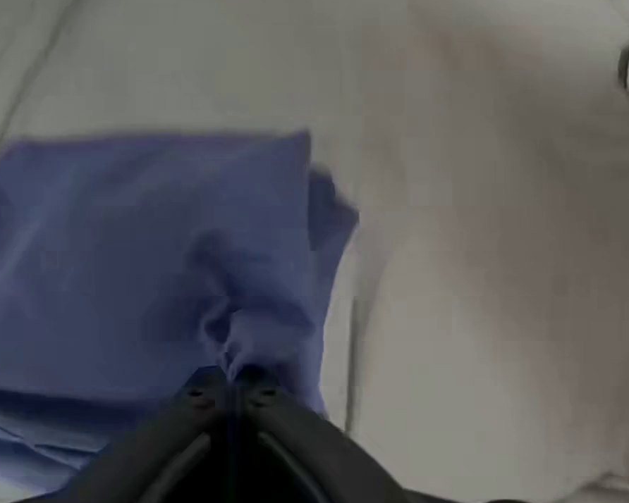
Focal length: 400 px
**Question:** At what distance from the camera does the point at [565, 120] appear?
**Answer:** 0.260 meters

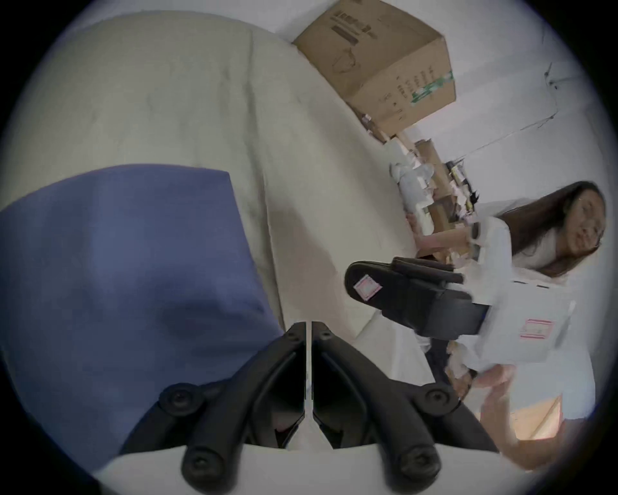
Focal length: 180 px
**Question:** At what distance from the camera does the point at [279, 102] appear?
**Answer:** 0.245 meters

